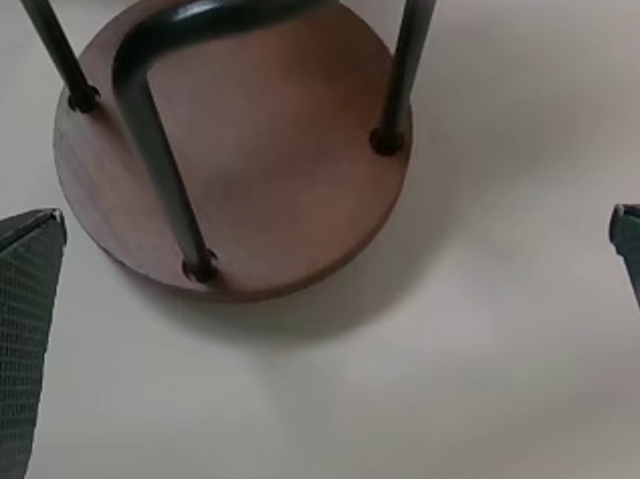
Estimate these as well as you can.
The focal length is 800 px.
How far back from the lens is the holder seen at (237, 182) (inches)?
Depth: 9.5 in.
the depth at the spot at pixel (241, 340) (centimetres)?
Somewhere near 23.5 cm.
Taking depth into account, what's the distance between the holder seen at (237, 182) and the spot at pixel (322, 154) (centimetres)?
It comes to 2.8 cm.
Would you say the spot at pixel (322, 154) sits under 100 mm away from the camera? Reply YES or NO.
NO
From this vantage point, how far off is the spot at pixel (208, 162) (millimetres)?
Looks like 243 mm.
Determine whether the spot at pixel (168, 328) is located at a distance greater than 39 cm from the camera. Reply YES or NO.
NO
